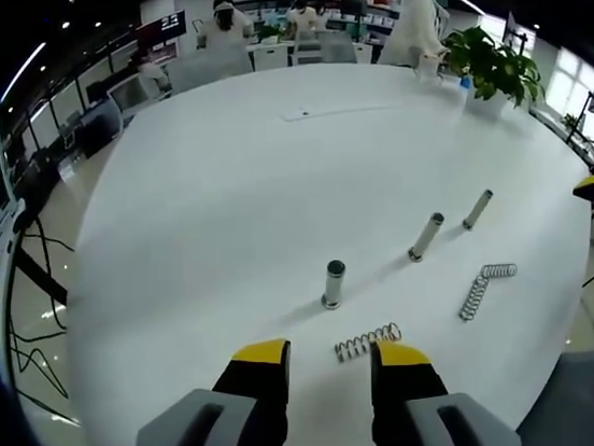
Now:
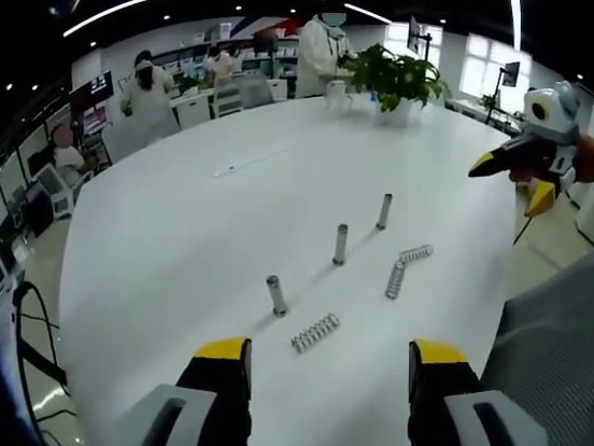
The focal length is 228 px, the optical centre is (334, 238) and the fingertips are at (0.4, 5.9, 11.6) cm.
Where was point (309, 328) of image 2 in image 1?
[361, 335]
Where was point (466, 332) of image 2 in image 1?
[522, 381]
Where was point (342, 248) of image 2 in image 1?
[427, 241]
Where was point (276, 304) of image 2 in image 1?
[328, 292]
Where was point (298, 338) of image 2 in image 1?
[344, 345]
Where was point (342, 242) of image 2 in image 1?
[430, 234]
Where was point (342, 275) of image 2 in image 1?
[415, 274]
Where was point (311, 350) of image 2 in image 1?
[356, 361]
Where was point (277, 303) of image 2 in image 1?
[330, 292]
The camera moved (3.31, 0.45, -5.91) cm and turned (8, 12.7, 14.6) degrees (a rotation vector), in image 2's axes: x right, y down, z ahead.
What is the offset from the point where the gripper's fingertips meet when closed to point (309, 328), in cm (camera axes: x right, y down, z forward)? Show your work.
Same point in image 1: (361, 335)
Lens distortion: small
Corrected for the turn = (361, 335) rotated by (-8, -12.7, -14.6) degrees = (340, 369)
Parallax in y = 369 - 328 = 41 px
Pixels from centre = 369 - 238 = 131 px
Depth = (focal length * move down - pixels from centre * move ahead) / parallax = (228 * 0.45 - 131 * (-5.91)) / 41 = (102.6 - (-774.21)) / 41 = 876.81 / 41 = 21.4 cm
Right of the camera: about -2.5 cm
Down from the camera: about 8.9 cm
From the fingertips = (right, down, depth) - fingertips = (-2.5, 8.9, 21.4) - (0.4, 5.9, 11.6) = (-2.9, 3.0, 9.8) cm
Between the fingers? no
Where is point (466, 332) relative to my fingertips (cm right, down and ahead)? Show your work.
Same point in image 1: (522, 381)
Lens distortion: too large to triangulate
Depth: about 22.0 cm
Right of the camera: about 15.6 cm
Down from the camera: about 11.1 cm
From the fingertips = (right, down, depth) - fingertips = (15.6, 11.1, 22.0) - (0.4, 5.9, 11.6) = (15.2, 5.2, 10.4) cm
Between the fingers? no
